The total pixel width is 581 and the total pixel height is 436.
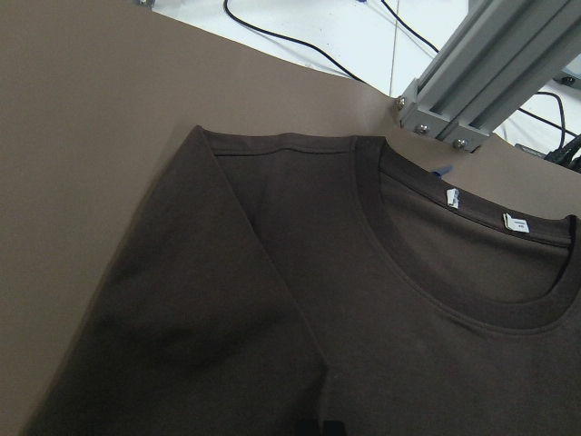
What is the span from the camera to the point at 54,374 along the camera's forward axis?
190 millimetres

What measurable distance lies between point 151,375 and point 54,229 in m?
0.091

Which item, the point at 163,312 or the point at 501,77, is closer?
the point at 163,312

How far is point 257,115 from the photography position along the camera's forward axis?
292 mm

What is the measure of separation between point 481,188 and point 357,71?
0.813 feet

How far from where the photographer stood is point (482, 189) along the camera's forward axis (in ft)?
1.042

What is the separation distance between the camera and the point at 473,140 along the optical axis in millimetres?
317

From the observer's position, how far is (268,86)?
30.7 cm

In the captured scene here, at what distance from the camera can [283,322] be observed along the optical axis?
0.745 feet

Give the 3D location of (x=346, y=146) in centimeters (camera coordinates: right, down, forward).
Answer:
(3.9, -5.2, 29.8)

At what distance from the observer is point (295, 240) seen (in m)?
0.255

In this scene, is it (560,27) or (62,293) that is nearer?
(62,293)

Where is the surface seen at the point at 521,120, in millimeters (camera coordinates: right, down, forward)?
(298, -129, 545)

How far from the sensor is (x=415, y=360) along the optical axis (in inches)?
9.50

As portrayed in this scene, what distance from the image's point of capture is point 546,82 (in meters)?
0.269

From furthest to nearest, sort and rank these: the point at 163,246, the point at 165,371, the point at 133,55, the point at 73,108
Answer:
1. the point at 133,55
2. the point at 73,108
3. the point at 163,246
4. the point at 165,371

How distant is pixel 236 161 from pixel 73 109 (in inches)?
4.00

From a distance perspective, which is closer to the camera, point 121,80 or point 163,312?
point 163,312

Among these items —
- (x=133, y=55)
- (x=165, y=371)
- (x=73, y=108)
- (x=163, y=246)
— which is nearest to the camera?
(x=165, y=371)

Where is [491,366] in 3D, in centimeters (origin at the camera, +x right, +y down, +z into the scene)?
(12.0, 8.8, 25.3)

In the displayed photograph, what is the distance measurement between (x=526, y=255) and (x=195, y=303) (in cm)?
23.2

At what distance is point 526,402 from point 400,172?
16.3 cm

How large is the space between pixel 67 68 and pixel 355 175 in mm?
197
